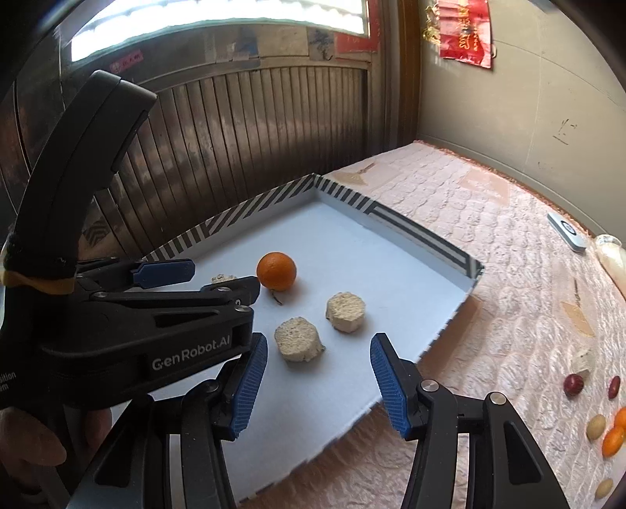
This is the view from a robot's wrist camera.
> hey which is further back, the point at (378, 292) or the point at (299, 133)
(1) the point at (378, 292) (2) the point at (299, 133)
(2)
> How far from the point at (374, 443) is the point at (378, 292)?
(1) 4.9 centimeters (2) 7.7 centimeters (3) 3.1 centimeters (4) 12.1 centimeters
(4)
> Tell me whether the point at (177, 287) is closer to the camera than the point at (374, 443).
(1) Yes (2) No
(2)
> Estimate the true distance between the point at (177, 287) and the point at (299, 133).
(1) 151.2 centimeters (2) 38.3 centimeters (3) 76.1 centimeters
(2)
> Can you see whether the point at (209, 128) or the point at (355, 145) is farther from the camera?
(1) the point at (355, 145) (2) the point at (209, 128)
(1)
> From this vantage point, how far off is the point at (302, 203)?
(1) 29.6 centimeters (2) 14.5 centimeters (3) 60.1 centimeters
(1)
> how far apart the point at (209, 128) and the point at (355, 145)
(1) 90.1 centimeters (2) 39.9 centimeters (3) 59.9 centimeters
(2)
